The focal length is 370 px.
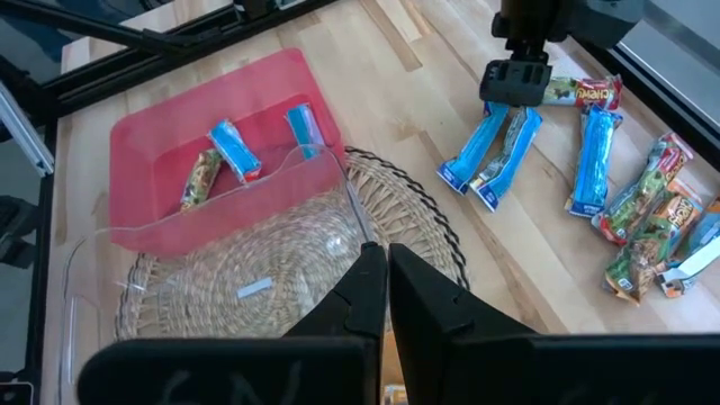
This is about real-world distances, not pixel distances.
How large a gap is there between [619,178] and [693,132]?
86mm

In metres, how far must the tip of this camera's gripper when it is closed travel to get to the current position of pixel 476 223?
0.291

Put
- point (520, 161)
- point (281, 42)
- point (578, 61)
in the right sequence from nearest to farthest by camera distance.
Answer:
1. point (520, 161)
2. point (578, 61)
3. point (281, 42)

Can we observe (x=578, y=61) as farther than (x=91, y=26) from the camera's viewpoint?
No

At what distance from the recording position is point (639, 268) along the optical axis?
313mm

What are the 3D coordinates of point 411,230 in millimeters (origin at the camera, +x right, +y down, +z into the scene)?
(56, 32, 384)

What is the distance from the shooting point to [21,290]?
0.439m

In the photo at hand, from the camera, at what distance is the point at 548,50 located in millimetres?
465

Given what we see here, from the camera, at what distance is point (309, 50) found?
1.784ft

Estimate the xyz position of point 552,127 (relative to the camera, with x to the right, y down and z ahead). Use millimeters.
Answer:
(222, -81, 413)

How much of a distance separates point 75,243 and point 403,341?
1.708 ft

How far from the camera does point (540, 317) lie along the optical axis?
32.7cm

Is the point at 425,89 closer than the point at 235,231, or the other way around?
the point at 235,231

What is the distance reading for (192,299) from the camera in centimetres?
39.0

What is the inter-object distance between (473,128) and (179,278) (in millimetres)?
376

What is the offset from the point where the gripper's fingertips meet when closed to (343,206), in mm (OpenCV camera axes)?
(-26, -11, 301)

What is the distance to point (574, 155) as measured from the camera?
39.2 centimetres

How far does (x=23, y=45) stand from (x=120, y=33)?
0.177m

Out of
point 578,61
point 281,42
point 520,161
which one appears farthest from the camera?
point 281,42

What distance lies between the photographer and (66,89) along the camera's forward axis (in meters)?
0.585

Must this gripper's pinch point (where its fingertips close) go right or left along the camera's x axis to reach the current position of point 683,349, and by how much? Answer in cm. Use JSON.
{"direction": "right", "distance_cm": 2.1}

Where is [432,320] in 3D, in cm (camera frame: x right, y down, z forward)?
(1.4, 2.2, 6.6)

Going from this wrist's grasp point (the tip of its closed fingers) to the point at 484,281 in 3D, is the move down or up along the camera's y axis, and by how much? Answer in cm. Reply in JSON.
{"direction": "down", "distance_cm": 6.0}

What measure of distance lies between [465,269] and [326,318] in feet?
1.044

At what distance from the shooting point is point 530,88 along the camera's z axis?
31.7 cm

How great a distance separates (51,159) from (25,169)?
0.156 ft

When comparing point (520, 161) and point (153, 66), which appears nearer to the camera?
point (520, 161)
